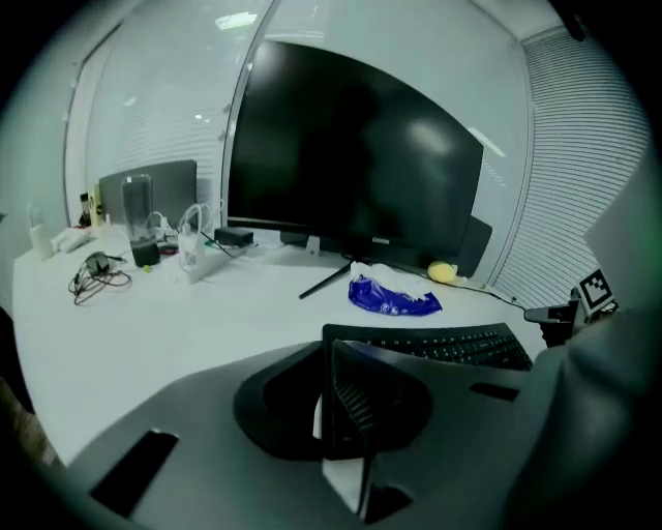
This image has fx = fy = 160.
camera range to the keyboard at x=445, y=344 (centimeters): 17.9
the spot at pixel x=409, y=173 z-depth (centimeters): 28.2
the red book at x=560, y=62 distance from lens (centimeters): not in this picture
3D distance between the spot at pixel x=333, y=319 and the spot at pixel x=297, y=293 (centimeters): 8.8
